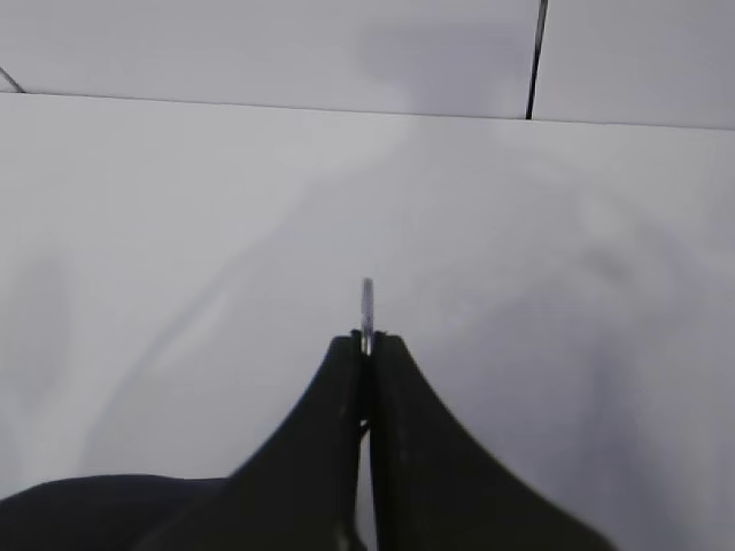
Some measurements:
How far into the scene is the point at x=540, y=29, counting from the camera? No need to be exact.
30 cm

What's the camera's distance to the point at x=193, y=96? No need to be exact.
42 cm

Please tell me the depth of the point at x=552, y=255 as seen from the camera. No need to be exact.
32 cm

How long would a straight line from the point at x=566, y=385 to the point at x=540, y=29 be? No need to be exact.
19 cm

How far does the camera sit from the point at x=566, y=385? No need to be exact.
28 cm

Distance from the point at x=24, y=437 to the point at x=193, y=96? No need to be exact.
25 cm

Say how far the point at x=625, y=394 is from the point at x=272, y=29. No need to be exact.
28 cm

